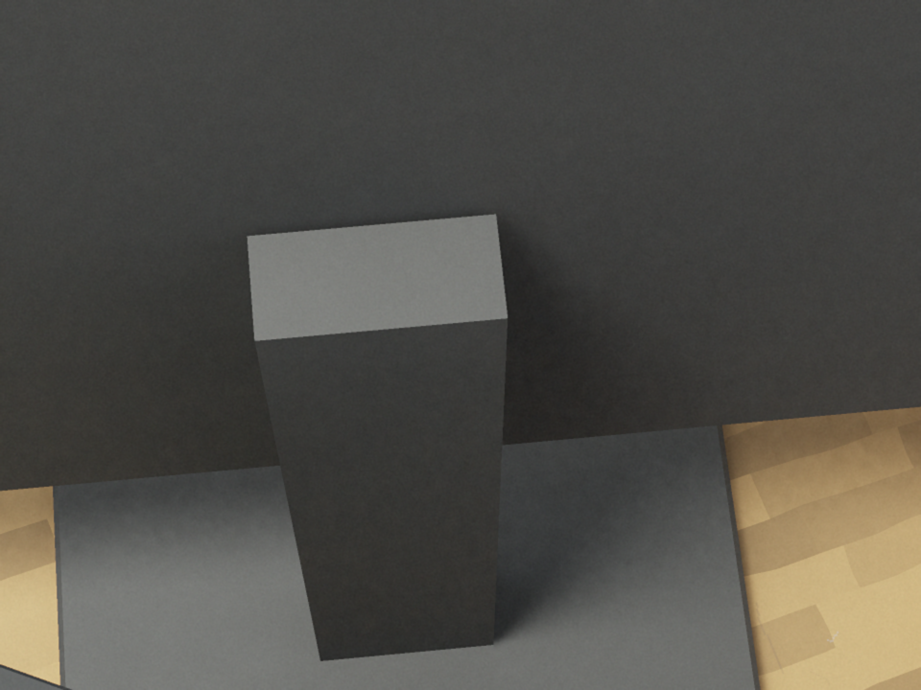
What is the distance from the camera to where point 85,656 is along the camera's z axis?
0.79 meters

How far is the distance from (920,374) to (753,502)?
153 mm

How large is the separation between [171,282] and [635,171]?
0.365 feet

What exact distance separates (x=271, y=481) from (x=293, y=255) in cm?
27.4

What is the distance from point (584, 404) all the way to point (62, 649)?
21.5 centimetres

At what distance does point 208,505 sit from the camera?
81.1 centimetres

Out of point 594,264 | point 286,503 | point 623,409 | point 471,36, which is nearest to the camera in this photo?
point 471,36

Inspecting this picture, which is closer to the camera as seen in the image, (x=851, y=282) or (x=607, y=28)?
(x=607, y=28)

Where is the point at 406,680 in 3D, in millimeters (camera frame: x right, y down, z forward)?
(-17, 106, 789)

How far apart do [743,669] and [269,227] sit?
302 mm

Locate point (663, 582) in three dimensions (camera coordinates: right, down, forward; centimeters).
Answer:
(6.5, 7.6, 80.1)

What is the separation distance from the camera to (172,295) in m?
0.58

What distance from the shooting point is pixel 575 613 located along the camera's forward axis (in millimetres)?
797

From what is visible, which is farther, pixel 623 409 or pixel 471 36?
pixel 623 409

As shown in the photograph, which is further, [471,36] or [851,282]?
[851,282]

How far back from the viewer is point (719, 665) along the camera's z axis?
0.79 m

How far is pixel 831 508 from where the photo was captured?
82.1cm

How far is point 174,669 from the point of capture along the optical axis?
0.79 m

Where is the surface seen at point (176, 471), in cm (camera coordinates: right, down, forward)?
(-7.9, 3.5, 69.2)

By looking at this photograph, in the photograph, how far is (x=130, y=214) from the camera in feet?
1.76

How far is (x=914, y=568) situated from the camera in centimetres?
81.3

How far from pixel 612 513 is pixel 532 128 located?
1.015ft

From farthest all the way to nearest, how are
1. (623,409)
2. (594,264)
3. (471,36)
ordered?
(623,409) > (594,264) > (471,36)
